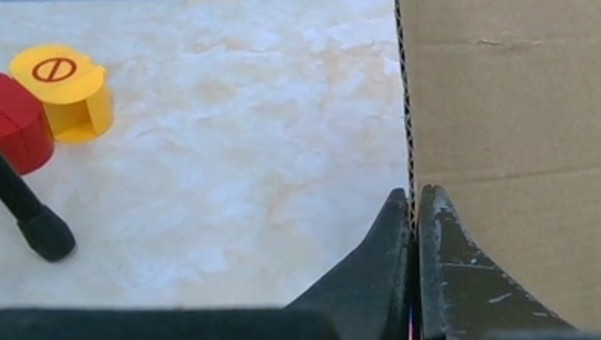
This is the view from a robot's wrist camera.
[request] What's the camera's distance to pixel [515, 250]? Reply in plain English.
[reply] About 18.3 cm.
[request] distance from camera to pixel [33, 279]? Reply in plain English.
[reply] Pixel [33, 279] sits about 35.3 cm away.
[request] How far off is pixel [509, 116] from whoever took this picture? Reply in plain English.
[reply] I'd say 17.0 cm.
